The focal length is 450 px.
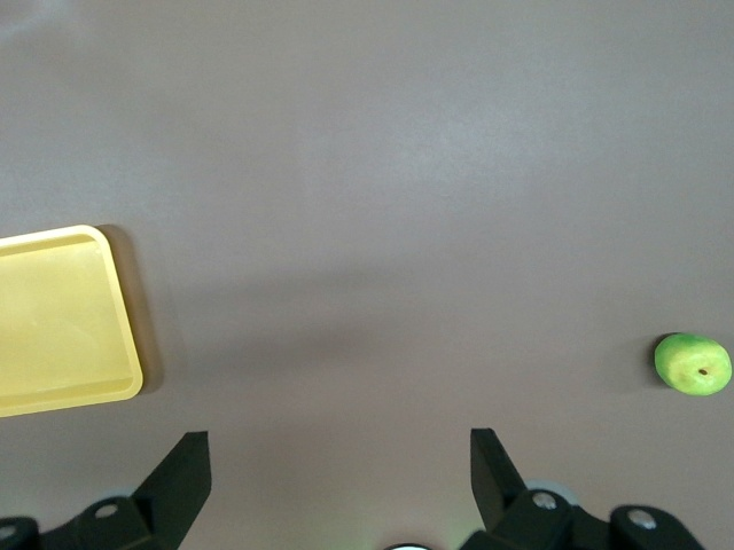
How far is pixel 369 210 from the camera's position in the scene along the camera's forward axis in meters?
0.62

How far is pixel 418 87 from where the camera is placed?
0.59 metres

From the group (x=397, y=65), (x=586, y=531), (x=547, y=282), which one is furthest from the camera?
(x=547, y=282)

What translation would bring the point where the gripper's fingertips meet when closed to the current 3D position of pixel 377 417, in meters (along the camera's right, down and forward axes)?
(0.023, 0.155, 0.511)

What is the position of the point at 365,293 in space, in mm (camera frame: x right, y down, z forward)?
(-7, 25, 642)

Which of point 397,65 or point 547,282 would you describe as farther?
point 547,282

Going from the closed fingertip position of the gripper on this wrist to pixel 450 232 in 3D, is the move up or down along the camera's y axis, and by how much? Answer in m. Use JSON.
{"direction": "up", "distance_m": 0.122}

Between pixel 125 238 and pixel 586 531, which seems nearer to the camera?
pixel 586 531

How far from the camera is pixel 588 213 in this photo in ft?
1.99

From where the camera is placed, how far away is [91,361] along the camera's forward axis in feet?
2.23

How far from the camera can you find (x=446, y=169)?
0.61m

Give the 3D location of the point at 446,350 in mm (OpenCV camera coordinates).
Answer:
(112, 107, 650)

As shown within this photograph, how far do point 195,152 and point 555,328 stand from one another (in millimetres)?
569

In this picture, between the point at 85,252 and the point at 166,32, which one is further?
the point at 85,252

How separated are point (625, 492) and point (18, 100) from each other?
106.2 cm

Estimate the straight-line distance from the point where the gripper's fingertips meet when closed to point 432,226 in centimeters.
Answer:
48.5

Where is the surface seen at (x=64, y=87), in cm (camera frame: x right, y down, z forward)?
(-42.8, -26.6, 61.6)

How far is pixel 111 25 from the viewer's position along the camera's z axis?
598mm

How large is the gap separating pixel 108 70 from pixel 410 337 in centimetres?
56.5

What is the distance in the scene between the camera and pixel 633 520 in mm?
95

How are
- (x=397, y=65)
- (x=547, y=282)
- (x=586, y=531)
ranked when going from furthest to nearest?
(x=547, y=282), (x=397, y=65), (x=586, y=531)

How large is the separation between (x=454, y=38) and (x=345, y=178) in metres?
0.23

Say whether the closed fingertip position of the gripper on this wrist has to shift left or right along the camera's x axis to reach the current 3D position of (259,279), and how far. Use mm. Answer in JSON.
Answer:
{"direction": "left", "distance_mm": 150}

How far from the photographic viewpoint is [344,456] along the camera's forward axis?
2.262 ft

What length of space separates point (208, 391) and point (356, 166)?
0.41 meters

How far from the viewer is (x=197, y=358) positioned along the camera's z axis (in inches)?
26.57

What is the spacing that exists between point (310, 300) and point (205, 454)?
501 mm
